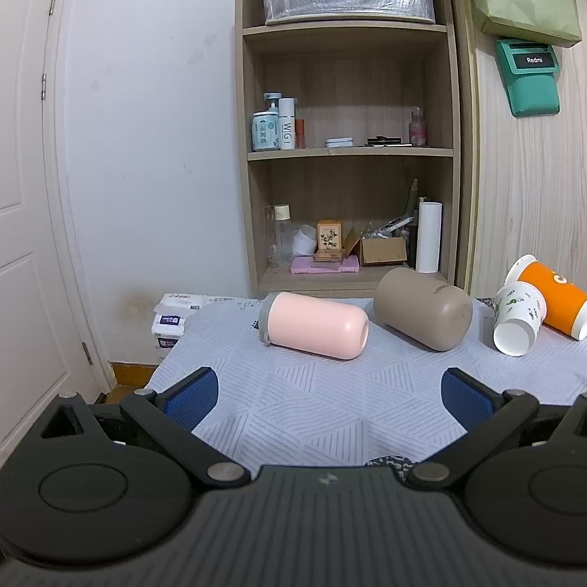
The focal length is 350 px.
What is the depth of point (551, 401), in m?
0.28
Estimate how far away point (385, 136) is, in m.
0.95
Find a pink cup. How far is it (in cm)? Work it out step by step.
Location: (330, 328)
Opposite edges: (308, 351), (318, 298)
Size in the image = √((318 − 308)² + (351 − 298)²) = 54 px
Actual size ≈ 5.9 cm
Distance = focal length × actual size ÷ size in the image = 350 × 5.9 ÷ 54 = 38.2 cm
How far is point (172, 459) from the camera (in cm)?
6.4
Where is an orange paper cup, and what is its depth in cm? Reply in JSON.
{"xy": [572, 309], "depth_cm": 37.4}
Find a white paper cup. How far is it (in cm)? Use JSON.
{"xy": [520, 309], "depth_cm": 36.0}
